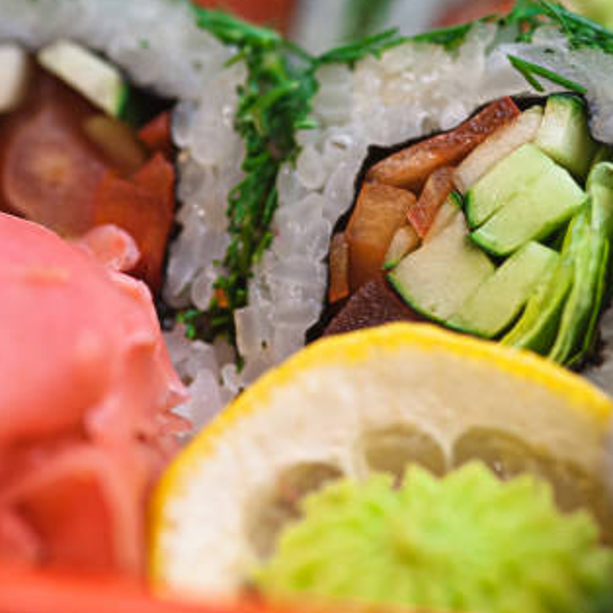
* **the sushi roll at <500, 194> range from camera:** 14.9 cm
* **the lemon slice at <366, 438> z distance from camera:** 13.8 cm
